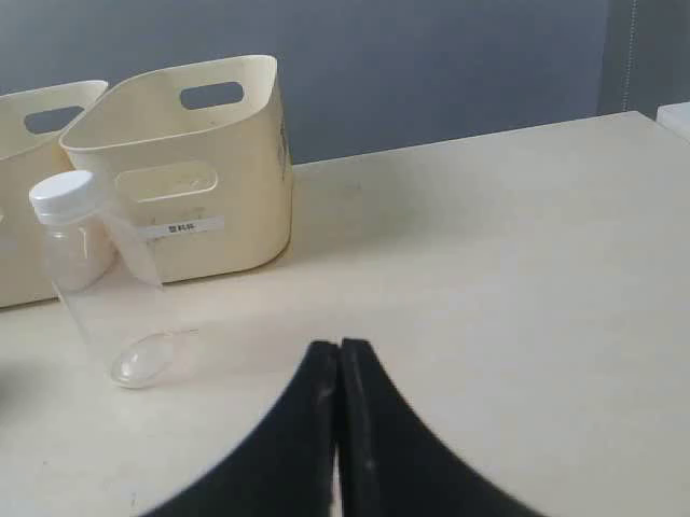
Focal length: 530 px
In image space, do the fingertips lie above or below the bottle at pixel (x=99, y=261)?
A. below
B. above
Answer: A. below
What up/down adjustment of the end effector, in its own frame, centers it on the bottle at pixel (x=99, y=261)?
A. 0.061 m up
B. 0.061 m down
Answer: B. 0.061 m down
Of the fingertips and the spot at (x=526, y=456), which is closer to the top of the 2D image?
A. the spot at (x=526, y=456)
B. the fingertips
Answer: B. the fingertips
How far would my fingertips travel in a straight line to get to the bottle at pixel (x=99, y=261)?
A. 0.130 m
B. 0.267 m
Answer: B. 0.267 m
